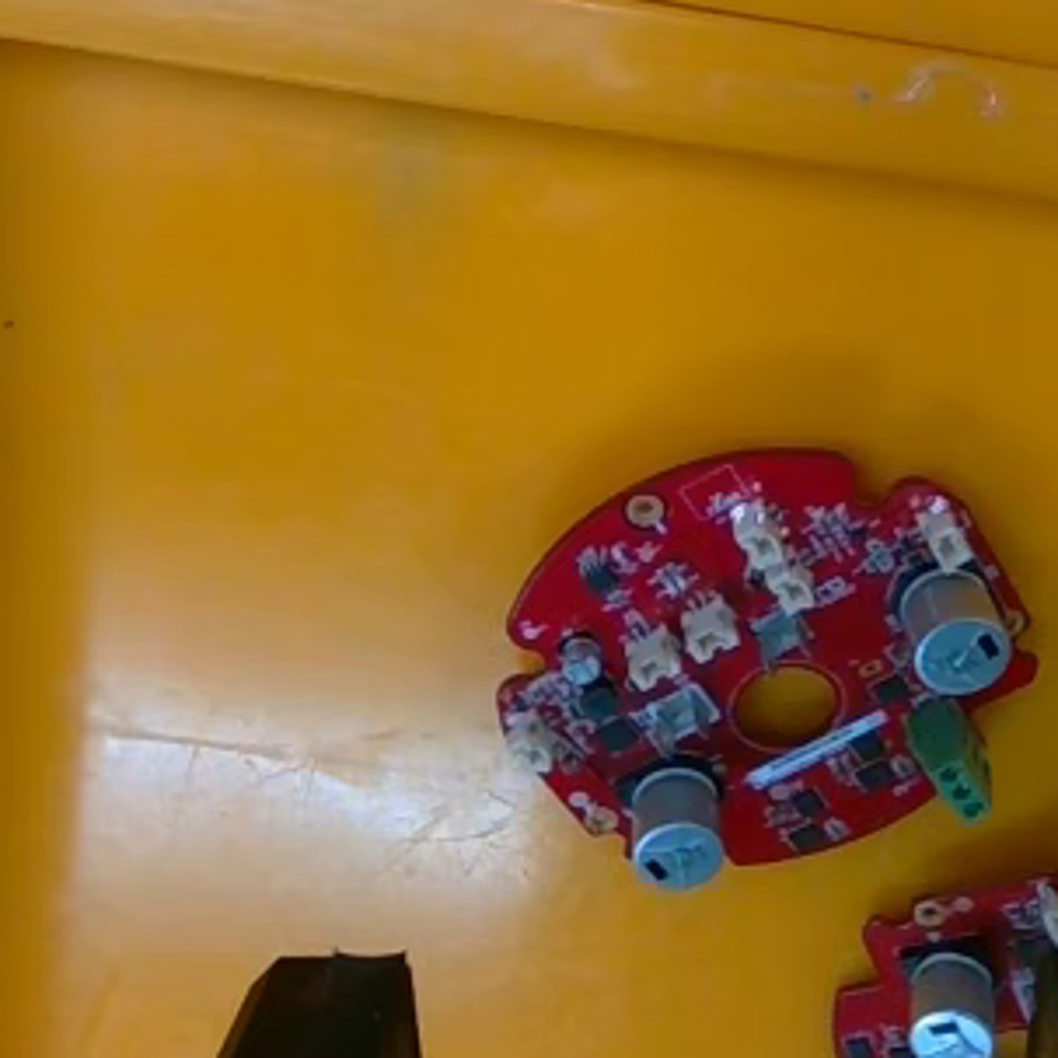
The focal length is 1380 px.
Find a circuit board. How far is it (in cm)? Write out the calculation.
Pixel: (654, 626)
Edges: (536, 767), (986, 543)
Span in the image = sqrt((986 - 536)**2 + (767 - 543)**2) = 503 px
Physical span ~ 8.8 cm
Distance = focal length * physical span / span in the image = 1380 * 8.8 / 503 = 24.1 cm
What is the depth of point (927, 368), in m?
0.234
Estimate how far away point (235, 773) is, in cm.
26.0
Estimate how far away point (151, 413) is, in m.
0.236
